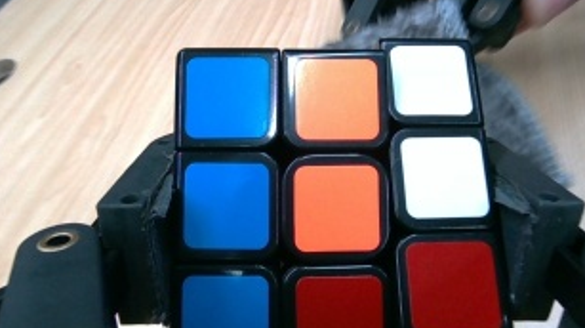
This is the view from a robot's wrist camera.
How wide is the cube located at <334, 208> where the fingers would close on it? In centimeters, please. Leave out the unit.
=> 1.9
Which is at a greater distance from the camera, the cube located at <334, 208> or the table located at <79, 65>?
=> table
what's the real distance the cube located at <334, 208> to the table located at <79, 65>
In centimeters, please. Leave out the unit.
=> 36.3
